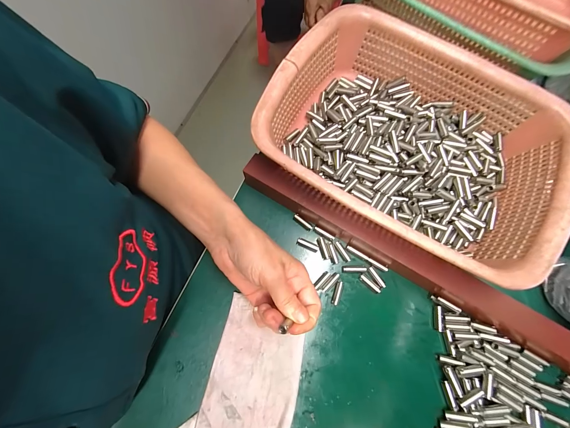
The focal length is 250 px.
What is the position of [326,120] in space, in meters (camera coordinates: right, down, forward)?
(0.050, -0.114, 0.302)

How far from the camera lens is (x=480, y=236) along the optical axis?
268 millimetres

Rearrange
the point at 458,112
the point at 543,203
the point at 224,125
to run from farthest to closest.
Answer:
the point at 224,125 > the point at 458,112 > the point at 543,203

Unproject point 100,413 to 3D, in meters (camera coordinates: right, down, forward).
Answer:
(-0.110, 0.119, 0.147)

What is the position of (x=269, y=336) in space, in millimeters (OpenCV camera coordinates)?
(-15, 123, 249)

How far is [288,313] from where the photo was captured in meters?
0.211

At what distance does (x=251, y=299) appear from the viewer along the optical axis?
24.4 centimetres

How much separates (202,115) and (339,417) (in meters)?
1.906

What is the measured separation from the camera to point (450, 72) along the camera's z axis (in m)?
0.280

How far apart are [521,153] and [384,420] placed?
32.3cm

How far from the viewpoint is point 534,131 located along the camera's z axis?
0.272 m

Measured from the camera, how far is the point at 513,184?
28.1 cm

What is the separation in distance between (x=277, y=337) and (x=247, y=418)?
7.4 centimetres

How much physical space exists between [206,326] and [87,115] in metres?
0.208

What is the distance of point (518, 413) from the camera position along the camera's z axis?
0.763 ft

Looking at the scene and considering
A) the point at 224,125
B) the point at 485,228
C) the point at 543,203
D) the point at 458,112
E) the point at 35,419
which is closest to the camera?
the point at 35,419

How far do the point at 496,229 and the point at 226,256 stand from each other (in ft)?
0.928

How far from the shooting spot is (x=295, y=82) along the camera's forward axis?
26.3cm

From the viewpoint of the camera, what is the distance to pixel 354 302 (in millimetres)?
265

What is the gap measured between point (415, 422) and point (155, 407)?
244 mm

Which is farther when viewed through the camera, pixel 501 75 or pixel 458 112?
pixel 458 112

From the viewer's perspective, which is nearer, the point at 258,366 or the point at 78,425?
the point at 78,425

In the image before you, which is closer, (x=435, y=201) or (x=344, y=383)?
(x=344, y=383)
